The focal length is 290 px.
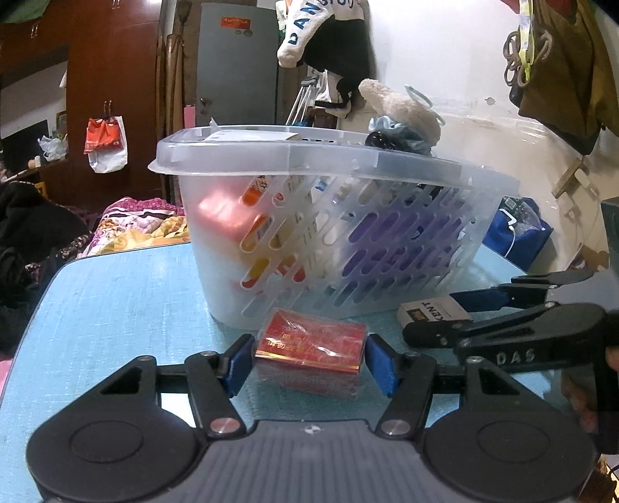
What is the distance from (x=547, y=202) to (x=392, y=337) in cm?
76.1

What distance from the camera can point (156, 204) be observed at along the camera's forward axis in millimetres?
1038

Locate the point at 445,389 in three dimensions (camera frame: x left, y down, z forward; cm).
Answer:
(-4.7, 3.9, 8.7)

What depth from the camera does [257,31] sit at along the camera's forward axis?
1836 mm

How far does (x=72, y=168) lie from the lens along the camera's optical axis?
61.04 inches

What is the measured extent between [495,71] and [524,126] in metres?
0.219

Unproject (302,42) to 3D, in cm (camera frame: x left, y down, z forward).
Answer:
(3.3, -95.7, 89.7)

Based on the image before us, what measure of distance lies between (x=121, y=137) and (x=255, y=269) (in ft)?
7.268

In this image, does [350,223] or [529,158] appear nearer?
[350,223]

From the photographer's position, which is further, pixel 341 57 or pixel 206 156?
pixel 341 57

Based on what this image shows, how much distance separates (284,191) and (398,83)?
122.7cm

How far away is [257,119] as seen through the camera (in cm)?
232.7

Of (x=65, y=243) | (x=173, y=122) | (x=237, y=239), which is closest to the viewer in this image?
(x=237, y=239)

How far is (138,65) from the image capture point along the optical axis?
141.3 centimetres

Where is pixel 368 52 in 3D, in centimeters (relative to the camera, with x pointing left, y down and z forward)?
(-28.7, -109.8, 108.1)

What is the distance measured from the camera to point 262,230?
0.529 ft

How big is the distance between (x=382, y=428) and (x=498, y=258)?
41.4 centimetres

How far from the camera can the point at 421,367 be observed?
9.0cm

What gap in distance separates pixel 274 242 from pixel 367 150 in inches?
2.93

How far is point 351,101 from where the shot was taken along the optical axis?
1.319 m

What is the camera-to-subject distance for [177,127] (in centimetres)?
204.1

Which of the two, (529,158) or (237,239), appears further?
(529,158)

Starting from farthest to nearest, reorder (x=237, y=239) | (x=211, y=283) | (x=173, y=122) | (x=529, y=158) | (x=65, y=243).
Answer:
(x=173, y=122), (x=65, y=243), (x=529, y=158), (x=211, y=283), (x=237, y=239)
